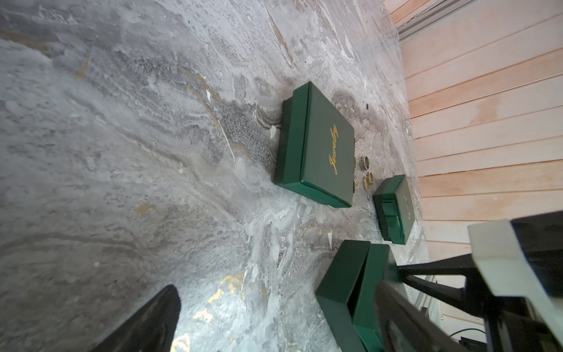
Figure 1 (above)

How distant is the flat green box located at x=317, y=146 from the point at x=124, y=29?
Around 14cm.
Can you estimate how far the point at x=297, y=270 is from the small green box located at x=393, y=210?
Around 20cm.
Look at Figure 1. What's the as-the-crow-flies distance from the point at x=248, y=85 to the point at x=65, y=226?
Around 14cm.
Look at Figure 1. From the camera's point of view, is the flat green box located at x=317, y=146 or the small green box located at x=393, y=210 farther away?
The small green box.
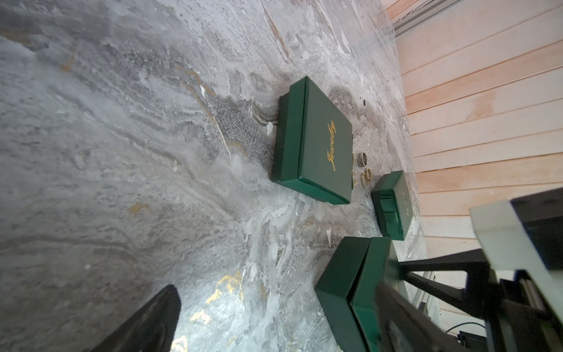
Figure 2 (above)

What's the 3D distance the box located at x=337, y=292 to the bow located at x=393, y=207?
Around 18cm.
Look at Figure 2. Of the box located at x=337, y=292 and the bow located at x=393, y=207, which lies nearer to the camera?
The box.
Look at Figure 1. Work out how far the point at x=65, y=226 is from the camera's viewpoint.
Around 8cm.
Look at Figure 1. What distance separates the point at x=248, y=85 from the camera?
Around 16cm.
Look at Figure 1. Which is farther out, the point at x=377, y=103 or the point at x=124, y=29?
The point at x=377, y=103.
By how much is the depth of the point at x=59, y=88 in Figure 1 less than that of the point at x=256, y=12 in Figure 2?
9cm.
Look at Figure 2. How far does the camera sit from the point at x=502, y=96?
Around 52cm.
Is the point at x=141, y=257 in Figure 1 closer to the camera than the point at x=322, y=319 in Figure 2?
Yes.
